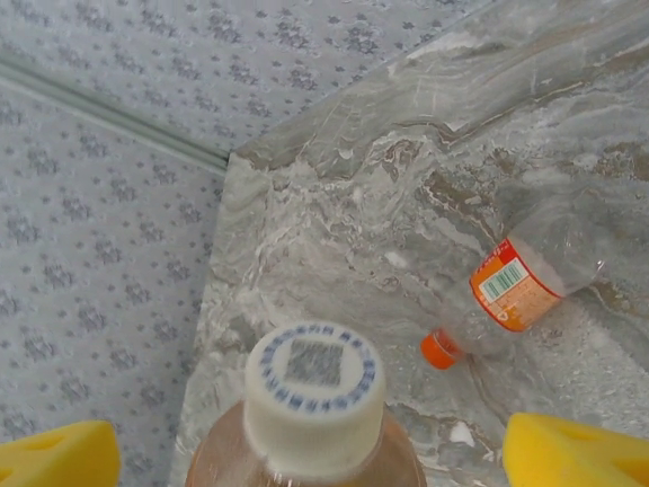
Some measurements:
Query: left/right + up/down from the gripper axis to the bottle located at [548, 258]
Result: 15.5 centimetres to the right, 4.1 centimetres down
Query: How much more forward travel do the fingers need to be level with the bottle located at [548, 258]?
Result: 18.7 centimetres
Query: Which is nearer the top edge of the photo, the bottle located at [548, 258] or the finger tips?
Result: the bottle located at [548, 258]
